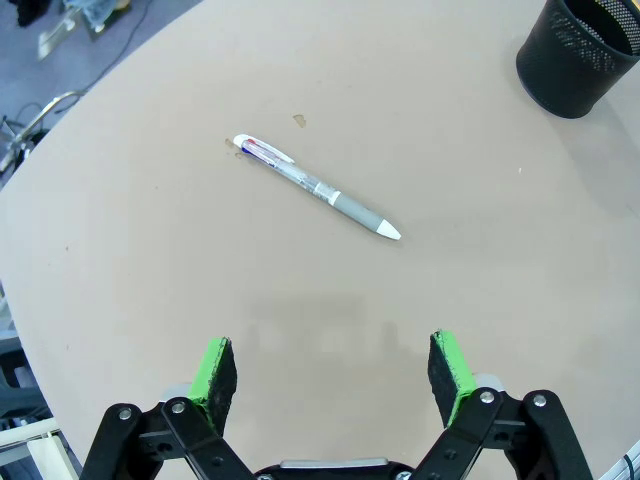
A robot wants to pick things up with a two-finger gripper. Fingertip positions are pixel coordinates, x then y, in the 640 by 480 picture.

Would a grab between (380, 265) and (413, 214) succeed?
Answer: No

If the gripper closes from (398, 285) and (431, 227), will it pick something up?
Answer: No

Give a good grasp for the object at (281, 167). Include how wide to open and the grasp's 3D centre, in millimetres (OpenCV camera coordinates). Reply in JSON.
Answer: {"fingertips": [[299, 204], [324, 167]], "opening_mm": 32, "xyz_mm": [-6, -42, 253]}

